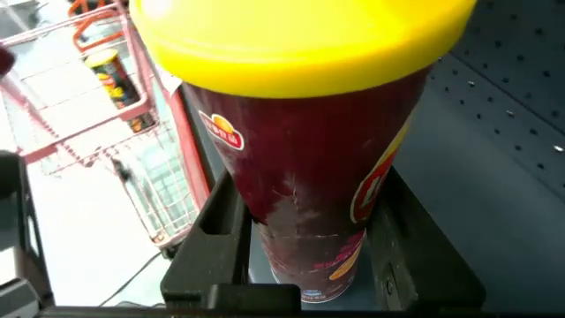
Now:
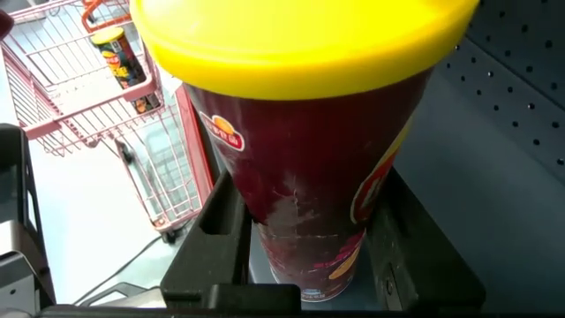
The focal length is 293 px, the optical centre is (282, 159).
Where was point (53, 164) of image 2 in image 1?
[52, 186]
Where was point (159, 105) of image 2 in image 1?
[154, 123]
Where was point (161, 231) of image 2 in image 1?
[160, 247]
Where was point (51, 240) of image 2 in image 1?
[50, 262]
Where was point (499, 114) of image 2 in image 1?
[483, 123]
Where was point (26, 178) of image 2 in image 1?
[26, 205]
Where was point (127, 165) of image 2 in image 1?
[124, 182]
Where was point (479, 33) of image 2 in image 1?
[459, 47]
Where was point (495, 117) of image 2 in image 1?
[479, 125]
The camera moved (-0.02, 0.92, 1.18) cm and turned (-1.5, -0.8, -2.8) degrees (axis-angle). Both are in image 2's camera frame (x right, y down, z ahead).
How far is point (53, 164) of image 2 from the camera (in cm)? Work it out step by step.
In image 1: (52, 186)
Lens distortion: small
Corrected for the turn = (52, 186) rotated by (1.5, 0.8, 2.8) degrees = (58, 167)
Parallax in x = 58 - 53 = 5 px, too small to triangulate
Estimated depth ≈ 146.5 cm
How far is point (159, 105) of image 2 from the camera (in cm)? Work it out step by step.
In image 1: (154, 123)
Lens distortion: small
Corrected for the turn = (154, 123) rotated by (1.5, 0.8, 2.8) degrees = (160, 109)
Parallax in y = 109 - 105 = 4 px, too small to triangulate
Estimated depth ≈ 74.6 cm
